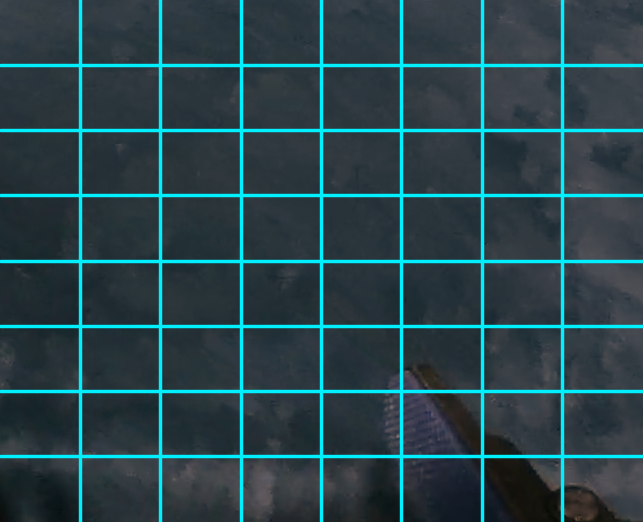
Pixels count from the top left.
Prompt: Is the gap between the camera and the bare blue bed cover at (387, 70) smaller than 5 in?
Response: no

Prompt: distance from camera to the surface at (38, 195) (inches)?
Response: 9.8 in

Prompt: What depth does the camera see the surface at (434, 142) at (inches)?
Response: 10.1 in

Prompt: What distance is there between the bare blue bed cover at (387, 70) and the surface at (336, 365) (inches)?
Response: 5.6 in

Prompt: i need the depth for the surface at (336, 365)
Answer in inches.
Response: 8.3 in

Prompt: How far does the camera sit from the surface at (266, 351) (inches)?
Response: 8.4 in

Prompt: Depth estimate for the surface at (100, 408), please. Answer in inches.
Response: 8.0 in

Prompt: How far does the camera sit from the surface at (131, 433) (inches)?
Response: 7.9 in

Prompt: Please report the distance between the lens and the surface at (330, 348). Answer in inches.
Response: 8.4 in

